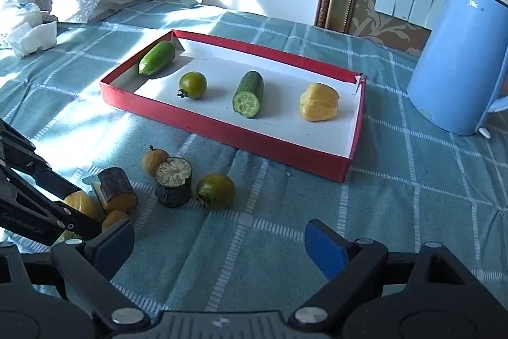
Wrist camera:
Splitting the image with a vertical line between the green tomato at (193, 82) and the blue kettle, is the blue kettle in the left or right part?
right
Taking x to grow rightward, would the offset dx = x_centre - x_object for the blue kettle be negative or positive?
negative
